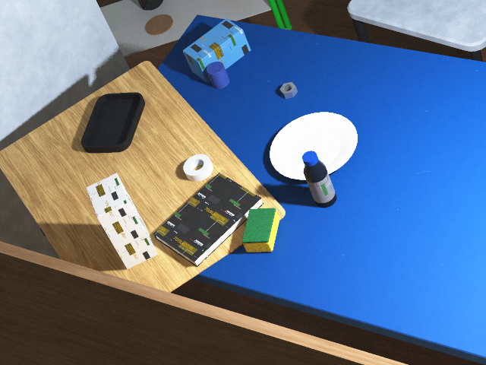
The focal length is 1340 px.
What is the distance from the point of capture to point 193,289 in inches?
149.12

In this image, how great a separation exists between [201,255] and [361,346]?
0.919 metres

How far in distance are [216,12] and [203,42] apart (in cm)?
102.2

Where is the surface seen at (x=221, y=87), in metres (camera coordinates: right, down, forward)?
(-0.049, -0.216, 3.043)

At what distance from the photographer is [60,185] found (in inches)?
117.62

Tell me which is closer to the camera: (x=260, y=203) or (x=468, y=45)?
(x=260, y=203)

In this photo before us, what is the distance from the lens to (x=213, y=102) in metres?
3.024

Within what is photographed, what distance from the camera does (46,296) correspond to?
89.54 inches

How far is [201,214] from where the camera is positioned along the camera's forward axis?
2776 mm

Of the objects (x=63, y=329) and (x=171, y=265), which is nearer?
(x=63, y=329)

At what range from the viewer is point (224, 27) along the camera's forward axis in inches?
121.14

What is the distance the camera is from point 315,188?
267.4cm

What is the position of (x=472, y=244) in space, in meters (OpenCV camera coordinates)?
(0.436, 0.117, 2.543)

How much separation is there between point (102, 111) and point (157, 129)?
170mm

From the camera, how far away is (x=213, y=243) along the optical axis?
271.6 cm

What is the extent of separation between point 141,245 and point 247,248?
0.220 m

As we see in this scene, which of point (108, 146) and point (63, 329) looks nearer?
point (63, 329)
